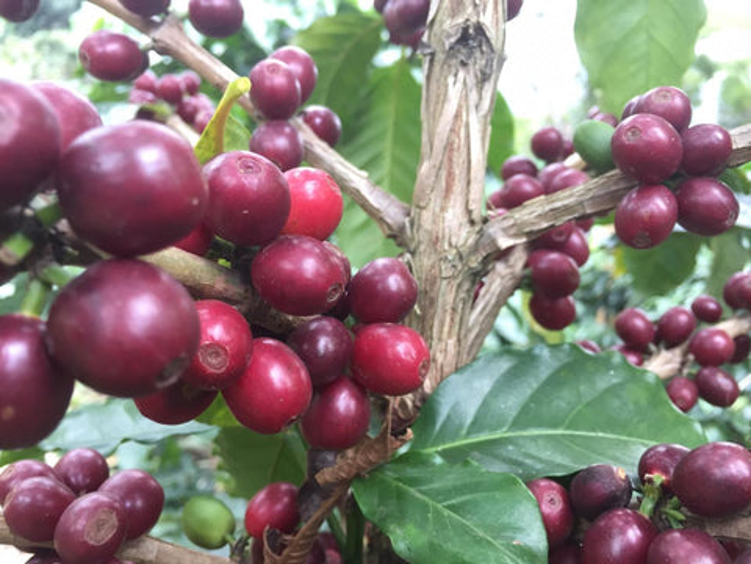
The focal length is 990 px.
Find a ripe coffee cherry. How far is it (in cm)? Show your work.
Location: (124, 328)
Opposite edges: (49, 321), (197, 334)
Span in pixels = √((197 − 49)² + (334 − 321)²) = 149 px
True span ≈ 1.6 cm
Depth = focal length × true span / span in pixels = 990 × 1.6 / 149 = 10.6 cm
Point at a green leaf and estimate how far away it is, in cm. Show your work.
Location: (549, 414)
Opposite edges: (415, 423), (697, 423)
Span in pixels = 697 − 415 = 282 px
True span ≈ 5.5 cm
Depth = focal length × true span / span in pixels = 990 × 5.5 / 282 = 19.3 cm
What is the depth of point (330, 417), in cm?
15.5
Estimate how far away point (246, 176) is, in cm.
13.4
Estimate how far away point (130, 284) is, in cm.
10.9
